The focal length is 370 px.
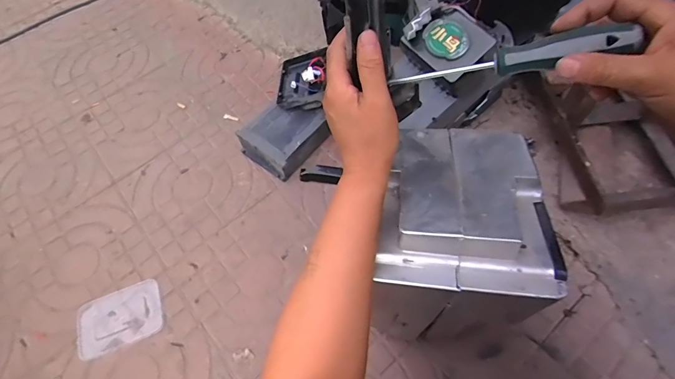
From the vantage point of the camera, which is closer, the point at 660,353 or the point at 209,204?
the point at 660,353

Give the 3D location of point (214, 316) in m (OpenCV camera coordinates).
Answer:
(-0.250, 0.258, 0.751)

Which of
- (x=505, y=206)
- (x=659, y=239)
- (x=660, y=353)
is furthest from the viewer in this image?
(x=659, y=239)

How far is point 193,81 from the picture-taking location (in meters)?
1.095

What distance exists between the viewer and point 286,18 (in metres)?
1.129

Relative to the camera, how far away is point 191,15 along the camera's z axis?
1.239m

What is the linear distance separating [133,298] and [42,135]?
616 millimetres

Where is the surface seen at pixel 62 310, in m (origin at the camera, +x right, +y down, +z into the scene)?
(-0.579, 0.255, 0.776)

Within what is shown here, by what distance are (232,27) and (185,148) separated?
0.474 m

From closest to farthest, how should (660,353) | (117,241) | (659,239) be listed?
(660,353) → (659,239) → (117,241)

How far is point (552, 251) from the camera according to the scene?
0.350 meters

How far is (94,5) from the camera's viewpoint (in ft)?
4.324

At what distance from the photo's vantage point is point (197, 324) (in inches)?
29.20

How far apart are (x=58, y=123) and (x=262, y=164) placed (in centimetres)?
64.0

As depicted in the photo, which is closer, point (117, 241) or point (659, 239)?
point (659, 239)

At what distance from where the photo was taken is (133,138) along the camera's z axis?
3.268ft

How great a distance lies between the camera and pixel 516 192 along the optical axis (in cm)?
39.4

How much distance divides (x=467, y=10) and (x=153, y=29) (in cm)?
102.5

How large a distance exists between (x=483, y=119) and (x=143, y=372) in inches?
35.82

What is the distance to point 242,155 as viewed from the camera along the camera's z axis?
0.934m

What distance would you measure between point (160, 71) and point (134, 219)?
1.680 ft

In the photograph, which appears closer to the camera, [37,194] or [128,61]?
[37,194]

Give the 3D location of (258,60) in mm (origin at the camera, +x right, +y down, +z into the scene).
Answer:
(-239, -390, 1118)
